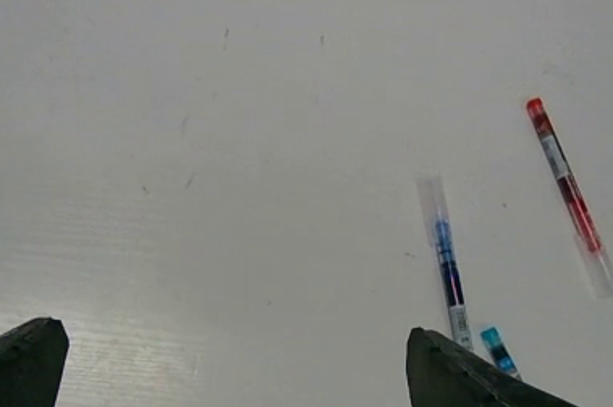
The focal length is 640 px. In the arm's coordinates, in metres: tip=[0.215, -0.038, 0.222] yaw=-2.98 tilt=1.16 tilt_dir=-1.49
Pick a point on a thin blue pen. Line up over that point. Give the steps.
Thin blue pen: pixel (431, 188)
Spot straight below the gripper: (179, 397)
Error right in the picture ≈ 0.155 m
Error up in the picture ≈ 0.134 m
Picture right, in the arm's axes = (cos(yaw), sin(yaw)) = (cos(-2.98), sin(-2.98)) = (-0.987, -0.161)
Picture up, in the arm's axes = (-sin(yaw), cos(yaw)) = (0.161, -0.987)
Move = error right * picture right + error up * picture up = 0.155 * (-0.987, -0.161) + 0.134 * (0.161, -0.987) = (-0.131, -0.157) m
New position = tip + move = (0.215, -0.038) + (-0.131, -0.157) = (0.084, -0.195) m
Distance to move = sqrt((-0.131)^2 + (-0.157)^2) = 0.204 m
Lined up before the move (within 0.02 m)? 0.204 >= 0.02, so no
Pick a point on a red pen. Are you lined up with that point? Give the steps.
Red pen: pixel (604, 278)
Spot straight below the gripper: (179, 397)
Error right in the picture ≈ 0.271 m
Error up in the picture ≈ 0.080 m
Picture right, in the arm's axes = (cos(yaw), sin(yaw)) = (cos(-2.98), sin(-2.98)) = (-0.987, -0.161)
Picture up, in the arm's axes = (-sin(yaw), cos(yaw)) = (0.161, -0.987)
Move = error right * picture right + error up * picture up = 0.271 * (-0.987, -0.161) + 0.080 * (0.161, -0.987) = (-0.255, -0.123) m
New position = tip + move = (0.215, -0.038) + (-0.255, -0.123) = (-0.040, -0.161) m
Distance to move = sqrt((-0.255)^2 + (-0.123)^2) = 0.283 m
Lined up (within 0.02 m)? 0.283 >= 0.02, so no
